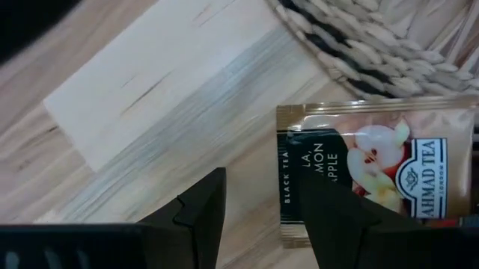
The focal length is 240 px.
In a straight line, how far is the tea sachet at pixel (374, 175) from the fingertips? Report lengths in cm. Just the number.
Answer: 4.7
